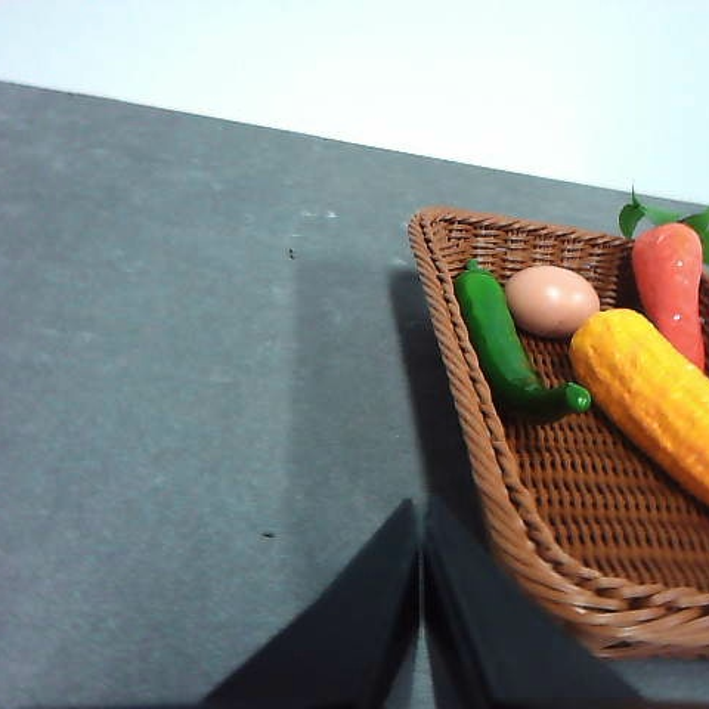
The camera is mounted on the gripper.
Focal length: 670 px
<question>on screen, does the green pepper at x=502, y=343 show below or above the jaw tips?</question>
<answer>above</answer>
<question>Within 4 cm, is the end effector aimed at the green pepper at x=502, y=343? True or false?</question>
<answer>false</answer>
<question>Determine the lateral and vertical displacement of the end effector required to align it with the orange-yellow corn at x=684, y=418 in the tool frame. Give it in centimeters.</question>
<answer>right 11.9 cm, down 6.3 cm</answer>
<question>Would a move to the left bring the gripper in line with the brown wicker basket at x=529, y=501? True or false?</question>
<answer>false</answer>
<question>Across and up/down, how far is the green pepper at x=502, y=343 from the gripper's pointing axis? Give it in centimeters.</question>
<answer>right 4.1 cm, down 4.6 cm</answer>
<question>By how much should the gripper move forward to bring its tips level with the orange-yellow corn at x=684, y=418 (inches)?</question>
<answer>6.8 in</answer>
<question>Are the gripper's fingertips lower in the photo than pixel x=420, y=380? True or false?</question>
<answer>true</answer>
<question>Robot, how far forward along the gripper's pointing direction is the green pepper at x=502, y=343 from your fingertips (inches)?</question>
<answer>8.9 in</answer>
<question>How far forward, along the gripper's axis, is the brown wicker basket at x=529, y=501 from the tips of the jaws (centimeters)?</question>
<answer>7.8 cm</answer>
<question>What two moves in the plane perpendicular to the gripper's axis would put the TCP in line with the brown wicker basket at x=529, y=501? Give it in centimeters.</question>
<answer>right 3.3 cm, down 4.7 cm</answer>
